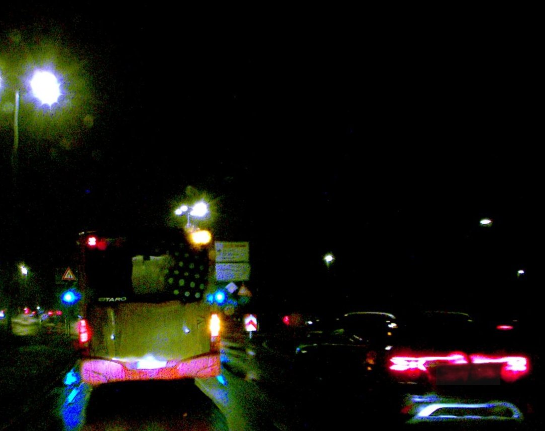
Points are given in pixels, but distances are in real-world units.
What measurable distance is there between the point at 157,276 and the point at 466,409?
4.64m

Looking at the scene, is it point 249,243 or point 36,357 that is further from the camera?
point 249,243

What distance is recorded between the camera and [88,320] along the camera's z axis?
751 cm

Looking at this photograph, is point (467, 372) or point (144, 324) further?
point (144, 324)

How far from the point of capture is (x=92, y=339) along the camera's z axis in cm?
749

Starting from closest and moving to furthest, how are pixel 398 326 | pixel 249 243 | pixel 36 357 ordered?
pixel 398 326
pixel 36 357
pixel 249 243

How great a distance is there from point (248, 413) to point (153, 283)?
259cm

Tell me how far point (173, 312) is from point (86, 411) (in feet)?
7.05

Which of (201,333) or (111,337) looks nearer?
(111,337)

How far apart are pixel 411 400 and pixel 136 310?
4.25 meters

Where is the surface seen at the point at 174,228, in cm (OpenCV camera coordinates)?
(-161, 16, 829)

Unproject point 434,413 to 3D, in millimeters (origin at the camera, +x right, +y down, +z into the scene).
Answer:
(1740, 2132, 5692)

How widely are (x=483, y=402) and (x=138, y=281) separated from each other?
497 centimetres

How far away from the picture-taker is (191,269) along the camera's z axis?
324 inches

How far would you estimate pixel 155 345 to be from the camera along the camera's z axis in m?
7.77

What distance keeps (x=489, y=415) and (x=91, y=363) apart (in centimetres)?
544

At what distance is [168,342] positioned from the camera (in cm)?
784

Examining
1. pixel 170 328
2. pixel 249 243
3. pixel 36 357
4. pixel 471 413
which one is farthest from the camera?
pixel 249 243

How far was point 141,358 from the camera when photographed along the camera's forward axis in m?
7.69

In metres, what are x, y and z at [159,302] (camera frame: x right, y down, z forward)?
(-1.81, 1.37, 7.91)

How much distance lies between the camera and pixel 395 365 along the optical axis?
5.91m

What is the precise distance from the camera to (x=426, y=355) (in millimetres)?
5920

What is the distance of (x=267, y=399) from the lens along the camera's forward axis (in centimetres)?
827
